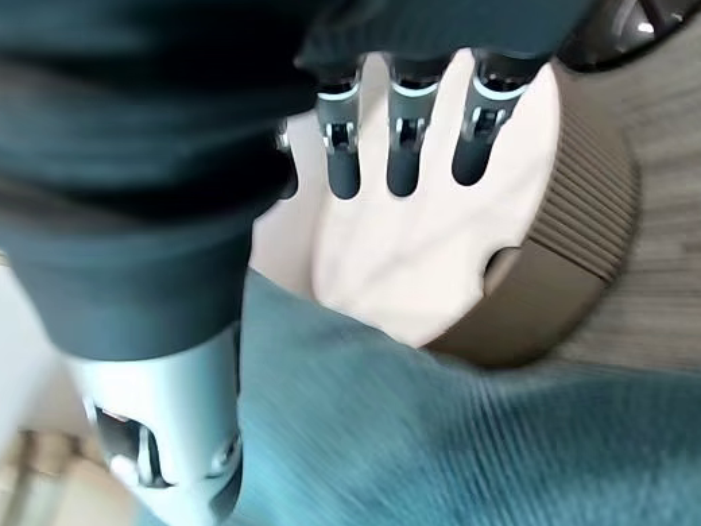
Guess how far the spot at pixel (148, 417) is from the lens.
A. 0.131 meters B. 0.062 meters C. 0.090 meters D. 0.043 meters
B
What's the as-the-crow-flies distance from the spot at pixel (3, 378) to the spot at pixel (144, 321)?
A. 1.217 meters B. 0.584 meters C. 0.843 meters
C
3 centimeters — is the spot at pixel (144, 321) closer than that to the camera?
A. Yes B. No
B
